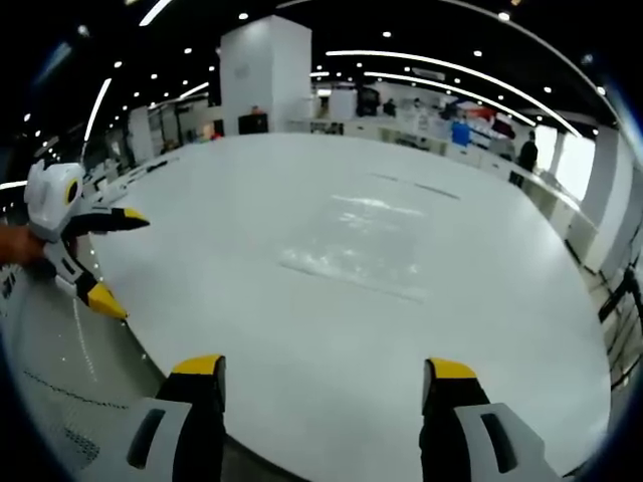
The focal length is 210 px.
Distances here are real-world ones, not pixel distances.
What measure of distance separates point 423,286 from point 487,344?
0.345ft

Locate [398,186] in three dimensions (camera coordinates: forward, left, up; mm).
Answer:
(461, -179, 165)

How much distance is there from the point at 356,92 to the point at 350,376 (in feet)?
8.430

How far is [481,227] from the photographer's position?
1.114 ft

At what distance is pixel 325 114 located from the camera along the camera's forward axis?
2.143 meters

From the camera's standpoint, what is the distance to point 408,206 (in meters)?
0.380

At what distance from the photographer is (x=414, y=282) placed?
231mm

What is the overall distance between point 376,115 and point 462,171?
8.525 ft

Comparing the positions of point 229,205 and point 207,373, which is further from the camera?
point 229,205

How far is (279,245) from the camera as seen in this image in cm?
27.9

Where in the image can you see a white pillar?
[263, 66]

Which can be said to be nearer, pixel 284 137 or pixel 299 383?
pixel 299 383

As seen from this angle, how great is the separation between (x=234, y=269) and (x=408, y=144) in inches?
137.28

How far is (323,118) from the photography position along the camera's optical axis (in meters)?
2.075

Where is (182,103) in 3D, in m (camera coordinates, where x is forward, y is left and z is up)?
(2.957, 3.040, 3.315)

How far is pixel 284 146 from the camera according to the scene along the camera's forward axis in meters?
0.804

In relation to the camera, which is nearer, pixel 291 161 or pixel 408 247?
pixel 408 247

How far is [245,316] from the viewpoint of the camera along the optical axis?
0.193 metres
